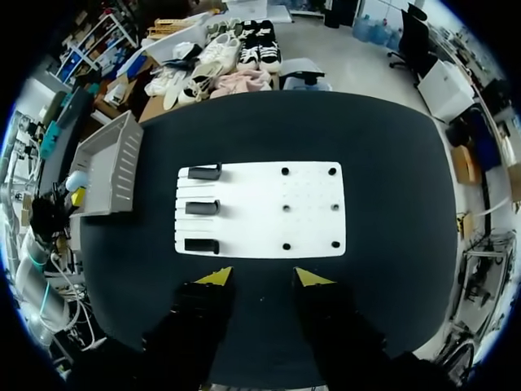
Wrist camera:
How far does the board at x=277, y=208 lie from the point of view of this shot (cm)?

27.4 cm

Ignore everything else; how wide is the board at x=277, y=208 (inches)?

6.2 in

